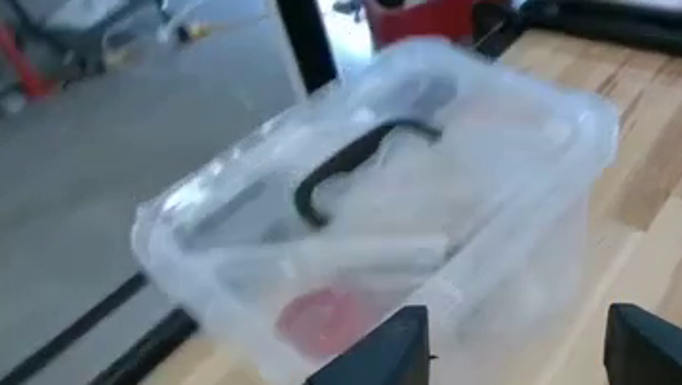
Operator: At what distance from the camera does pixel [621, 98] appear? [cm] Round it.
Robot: 62 centimeters from the camera.
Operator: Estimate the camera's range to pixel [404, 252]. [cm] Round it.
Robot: 34 centimeters, roughly.
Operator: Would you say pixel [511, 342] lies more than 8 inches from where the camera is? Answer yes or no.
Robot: yes
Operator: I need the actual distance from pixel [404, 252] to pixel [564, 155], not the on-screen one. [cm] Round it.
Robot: Around 11 centimeters, point to point.
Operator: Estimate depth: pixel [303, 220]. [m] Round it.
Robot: 0.38 meters.
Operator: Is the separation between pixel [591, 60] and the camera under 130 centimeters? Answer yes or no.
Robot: yes
